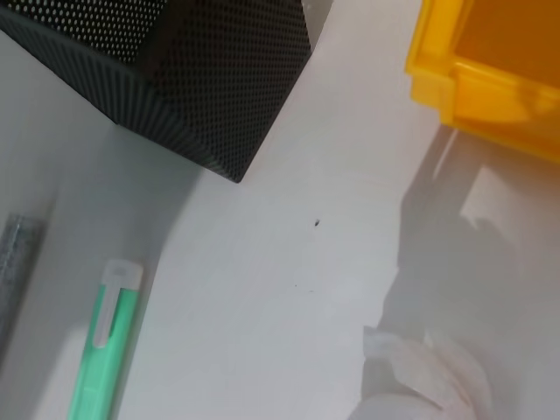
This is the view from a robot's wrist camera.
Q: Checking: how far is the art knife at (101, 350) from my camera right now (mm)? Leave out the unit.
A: 217
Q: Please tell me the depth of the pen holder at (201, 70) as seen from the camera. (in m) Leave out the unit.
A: 0.162
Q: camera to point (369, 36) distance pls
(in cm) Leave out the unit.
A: 24.4
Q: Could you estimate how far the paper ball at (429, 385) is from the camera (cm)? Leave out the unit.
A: 20.0
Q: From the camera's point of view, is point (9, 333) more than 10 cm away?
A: yes
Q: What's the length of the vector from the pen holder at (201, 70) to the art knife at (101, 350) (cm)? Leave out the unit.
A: 12.4
